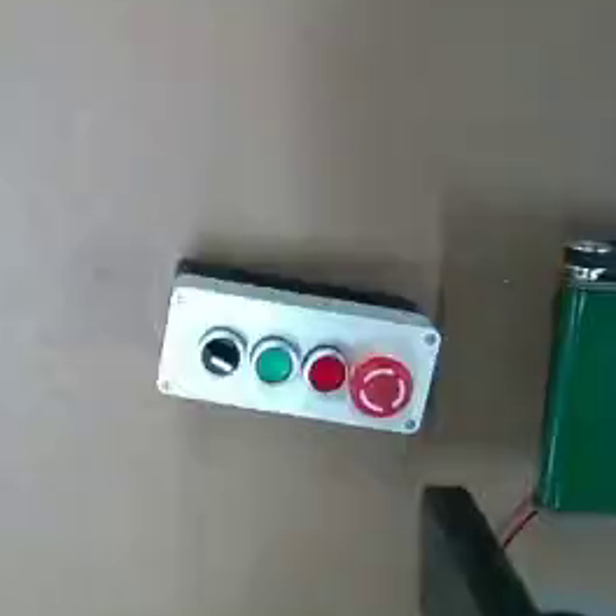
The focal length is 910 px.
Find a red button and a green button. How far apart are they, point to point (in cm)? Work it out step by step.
Red button: at (379, 381), depth ≈ 55.0 cm
Green button: at (276, 362), depth ≈ 55.6 cm
Difference in the image plane ≈ 6.3 cm
Depth difference = 55.6 - 55.0 = 0.6 cm
Distance = sqrt(difference in the image plane^2 + depth difference^2) = sqrt(6.3^2 + 0.6^2) = 6.3 cm
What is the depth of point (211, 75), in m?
0.60
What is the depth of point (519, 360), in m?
0.64
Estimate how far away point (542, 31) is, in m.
0.60
